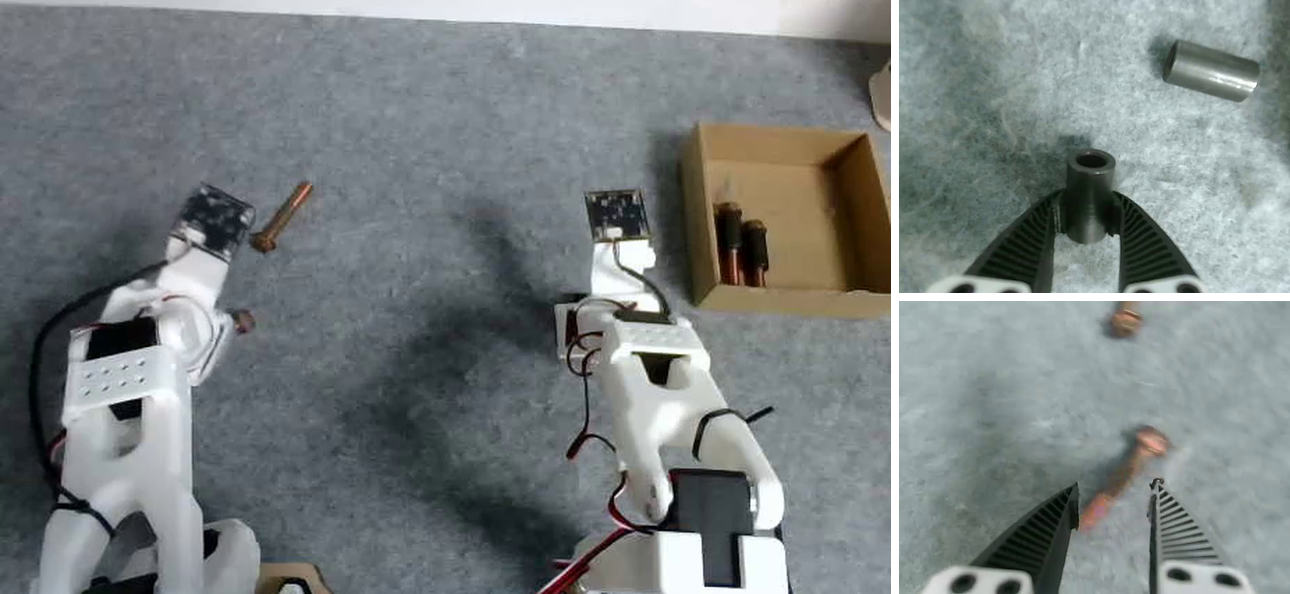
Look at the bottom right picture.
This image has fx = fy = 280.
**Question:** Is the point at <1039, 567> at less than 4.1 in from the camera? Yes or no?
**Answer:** Yes

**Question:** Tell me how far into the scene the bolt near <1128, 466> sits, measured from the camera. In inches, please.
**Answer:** Roughly 6 in.

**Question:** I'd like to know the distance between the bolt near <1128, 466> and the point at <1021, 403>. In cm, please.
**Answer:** Estimated: 9 cm.

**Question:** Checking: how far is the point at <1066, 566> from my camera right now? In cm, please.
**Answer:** Approximately 18 cm.

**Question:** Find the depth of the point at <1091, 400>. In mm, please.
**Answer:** 171 mm or so.

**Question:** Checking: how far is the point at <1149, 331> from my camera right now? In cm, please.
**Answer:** Around 16 cm.

